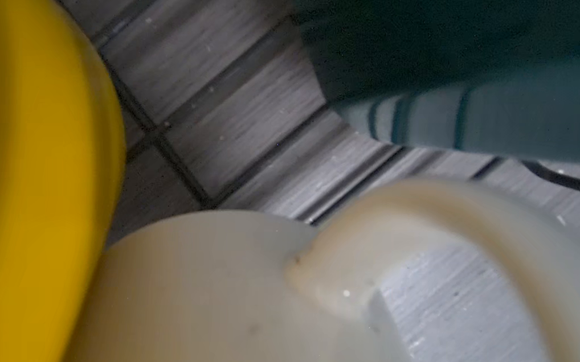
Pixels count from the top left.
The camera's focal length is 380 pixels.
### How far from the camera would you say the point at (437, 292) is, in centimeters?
17.4 centimeters

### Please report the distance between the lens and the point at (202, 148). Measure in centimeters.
12.4 centimeters

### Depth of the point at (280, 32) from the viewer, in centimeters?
12.7 centimeters

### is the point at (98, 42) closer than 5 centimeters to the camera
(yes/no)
No

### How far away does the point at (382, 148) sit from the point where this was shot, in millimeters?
148 millimeters

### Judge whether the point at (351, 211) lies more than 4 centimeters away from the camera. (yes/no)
Yes

